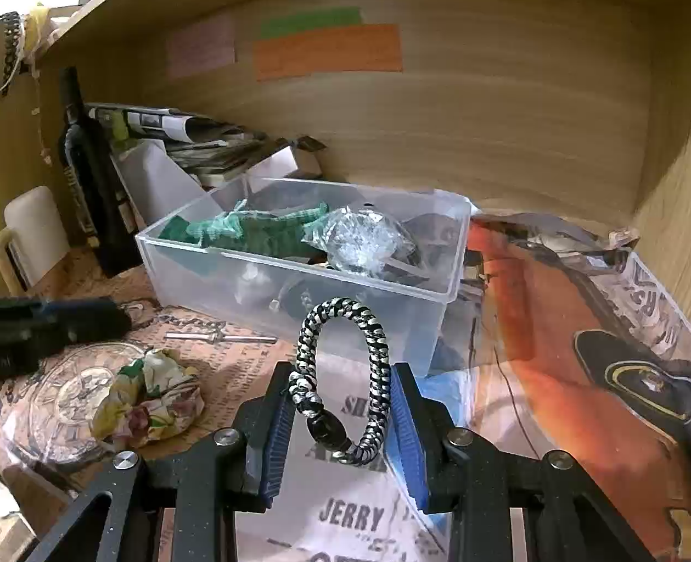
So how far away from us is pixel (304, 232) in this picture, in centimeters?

Its depth is about 24.6 centimeters.

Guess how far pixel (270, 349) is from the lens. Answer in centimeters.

I'd estimate 24.8 centimeters.

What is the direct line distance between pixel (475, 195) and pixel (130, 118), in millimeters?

Just about 463 millimeters.

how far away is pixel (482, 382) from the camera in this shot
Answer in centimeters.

20.9 centimeters from the camera.

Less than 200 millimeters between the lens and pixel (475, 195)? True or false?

false

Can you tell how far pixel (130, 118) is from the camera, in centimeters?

It's about 34.8 centimeters away.

